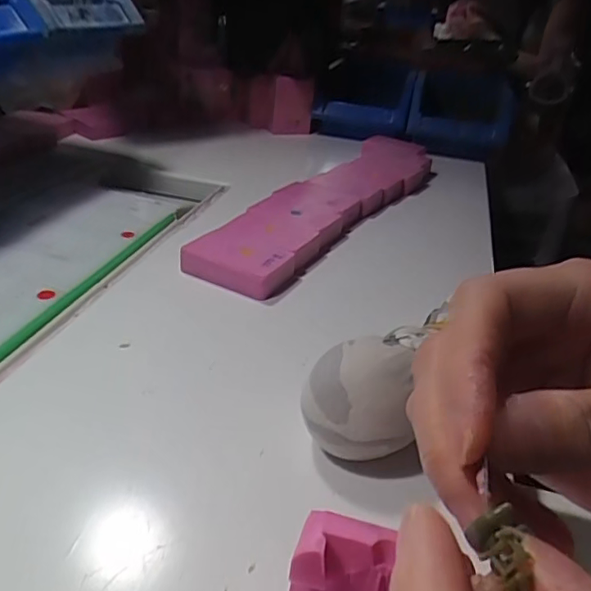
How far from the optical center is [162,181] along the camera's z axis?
56.5 centimetres

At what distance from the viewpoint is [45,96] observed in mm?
637

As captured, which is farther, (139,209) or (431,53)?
(431,53)

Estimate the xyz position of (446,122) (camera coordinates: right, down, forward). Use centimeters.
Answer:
(18.6, -21.4, 68.4)

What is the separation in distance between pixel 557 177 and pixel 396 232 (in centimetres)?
45.5

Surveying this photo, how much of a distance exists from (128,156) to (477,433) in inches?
22.31

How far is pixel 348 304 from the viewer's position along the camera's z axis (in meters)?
0.443

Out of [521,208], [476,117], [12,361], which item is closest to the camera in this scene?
[12,361]

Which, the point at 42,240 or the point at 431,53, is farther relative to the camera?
the point at 431,53

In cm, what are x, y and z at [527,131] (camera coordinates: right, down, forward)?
(33.7, -23.8, 80.4)

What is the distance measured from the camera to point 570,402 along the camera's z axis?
0.129m

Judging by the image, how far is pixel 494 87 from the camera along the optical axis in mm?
758

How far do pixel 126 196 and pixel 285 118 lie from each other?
313 millimetres

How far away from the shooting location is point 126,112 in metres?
0.732

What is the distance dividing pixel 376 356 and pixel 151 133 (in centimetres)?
59.9

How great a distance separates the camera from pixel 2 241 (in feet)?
1.298

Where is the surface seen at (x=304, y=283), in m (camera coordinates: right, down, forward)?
(0.006, -0.009, 0.402)

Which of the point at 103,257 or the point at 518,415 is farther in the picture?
the point at 103,257

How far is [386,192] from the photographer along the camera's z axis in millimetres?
537

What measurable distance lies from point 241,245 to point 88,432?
0.531 ft

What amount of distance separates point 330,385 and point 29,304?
0.197m

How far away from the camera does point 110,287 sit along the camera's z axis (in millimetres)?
370

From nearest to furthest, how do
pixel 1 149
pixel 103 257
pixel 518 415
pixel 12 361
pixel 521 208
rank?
pixel 518 415 → pixel 12 361 → pixel 103 257 → pixel 1 149 → pixel 521 208
